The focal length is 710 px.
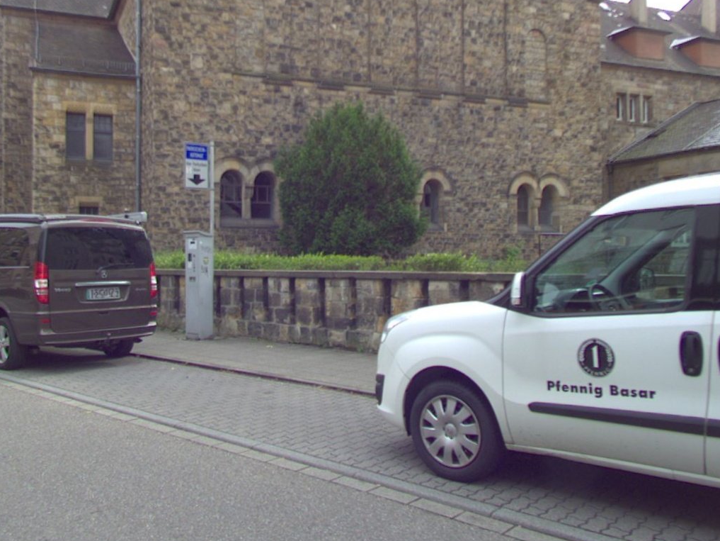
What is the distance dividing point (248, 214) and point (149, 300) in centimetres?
1135

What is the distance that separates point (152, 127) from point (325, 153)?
495cm

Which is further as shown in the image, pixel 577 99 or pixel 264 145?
pixel 577 99

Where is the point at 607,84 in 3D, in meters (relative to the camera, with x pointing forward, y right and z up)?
(29.63, 10.02, 7.41)

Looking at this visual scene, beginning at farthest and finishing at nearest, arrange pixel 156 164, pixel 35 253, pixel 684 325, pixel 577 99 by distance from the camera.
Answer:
pixel 577 99
pixel 156 164
pixel 35 253
pixel 684 325

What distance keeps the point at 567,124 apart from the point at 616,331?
76.2 ft

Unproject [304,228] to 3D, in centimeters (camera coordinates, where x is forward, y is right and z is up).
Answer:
(1926, -156, 111)

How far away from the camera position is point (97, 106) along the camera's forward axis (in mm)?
20791

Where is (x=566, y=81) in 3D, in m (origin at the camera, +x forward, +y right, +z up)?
(25.83, 7.33, 6.57)

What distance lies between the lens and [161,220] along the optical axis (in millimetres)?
19401

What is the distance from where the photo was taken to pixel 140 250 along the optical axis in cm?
929

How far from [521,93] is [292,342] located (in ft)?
56.0

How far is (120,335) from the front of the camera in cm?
895

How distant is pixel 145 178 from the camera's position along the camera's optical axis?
20471mm

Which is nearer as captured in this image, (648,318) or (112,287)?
(648,318)

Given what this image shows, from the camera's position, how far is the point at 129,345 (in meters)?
9.65

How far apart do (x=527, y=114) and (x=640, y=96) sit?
822 cm

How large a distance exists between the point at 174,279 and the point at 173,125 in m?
8.24

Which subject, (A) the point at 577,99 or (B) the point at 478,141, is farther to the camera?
(A) the point at 577,99

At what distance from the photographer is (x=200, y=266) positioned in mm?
11219

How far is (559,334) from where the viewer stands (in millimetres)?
4059

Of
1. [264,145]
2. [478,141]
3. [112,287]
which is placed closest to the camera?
[112,287]

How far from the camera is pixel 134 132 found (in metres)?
21.3
